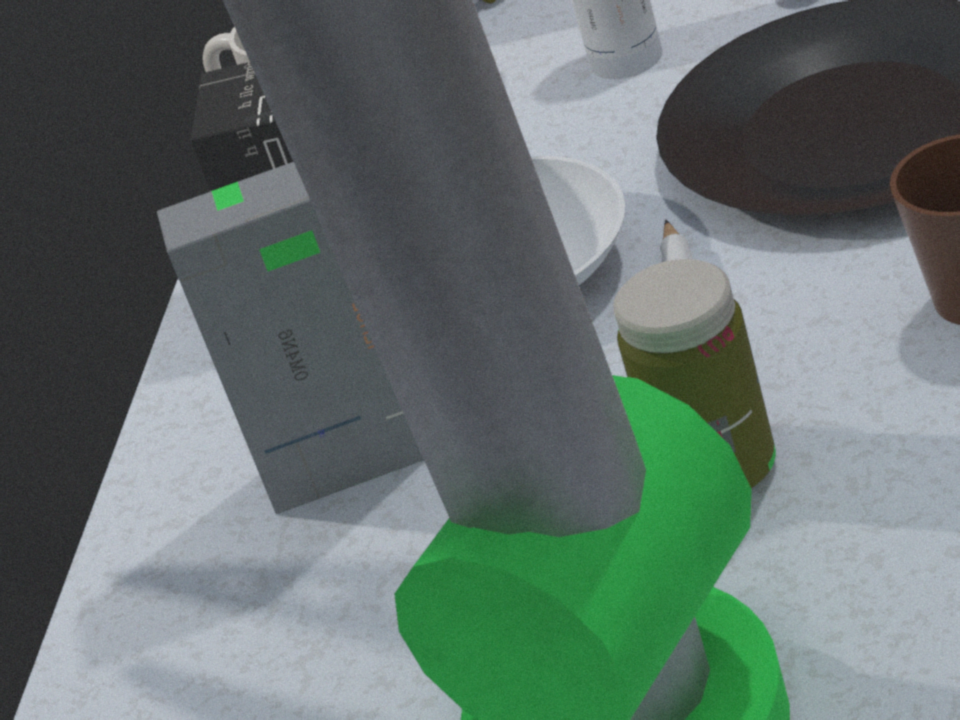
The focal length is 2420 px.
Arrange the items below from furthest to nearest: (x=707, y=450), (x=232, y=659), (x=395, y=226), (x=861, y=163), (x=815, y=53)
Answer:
(x=815, y=53) > (x=861, y=163) > (x=232, y=659) > (x=707, y=450) > (x=395, y=226)

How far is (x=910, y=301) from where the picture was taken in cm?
125.0

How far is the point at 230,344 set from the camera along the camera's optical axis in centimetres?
118.3

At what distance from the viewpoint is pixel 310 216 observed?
115.5 centimetres

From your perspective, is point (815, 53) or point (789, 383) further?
point (815, 53)

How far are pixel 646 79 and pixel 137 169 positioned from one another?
1.850 metres

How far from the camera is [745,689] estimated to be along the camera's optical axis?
101.5 cm

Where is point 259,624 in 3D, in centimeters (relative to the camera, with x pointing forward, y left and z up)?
(118.3, 10.8, -12.9)

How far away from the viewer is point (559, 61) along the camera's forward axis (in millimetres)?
1535

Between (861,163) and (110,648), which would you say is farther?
(861,163)

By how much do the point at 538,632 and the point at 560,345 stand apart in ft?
0.383

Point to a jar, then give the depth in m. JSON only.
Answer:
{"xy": [697, 353], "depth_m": 1.108}

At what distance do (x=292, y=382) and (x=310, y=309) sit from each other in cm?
4.3

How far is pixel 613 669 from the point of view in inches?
36.59

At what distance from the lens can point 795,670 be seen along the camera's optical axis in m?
1.065

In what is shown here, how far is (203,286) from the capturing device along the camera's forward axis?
1.162 metres

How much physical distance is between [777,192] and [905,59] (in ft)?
0.475

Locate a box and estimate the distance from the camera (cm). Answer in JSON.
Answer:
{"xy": [286, 338], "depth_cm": 118.9}

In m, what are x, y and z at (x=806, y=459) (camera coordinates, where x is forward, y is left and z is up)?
(1.174, -0.158, -0.048)
